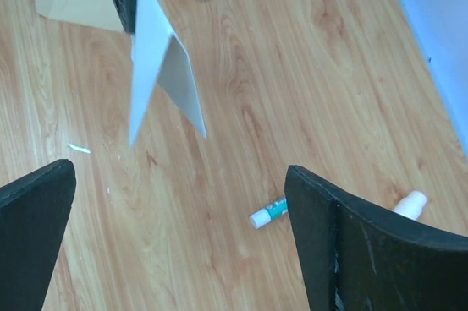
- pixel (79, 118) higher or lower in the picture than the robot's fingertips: Higher.
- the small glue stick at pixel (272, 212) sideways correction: 11.4 centimeters right.
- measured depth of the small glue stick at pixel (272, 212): 49.7 centimeters.
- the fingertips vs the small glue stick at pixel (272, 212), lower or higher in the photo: Higher.
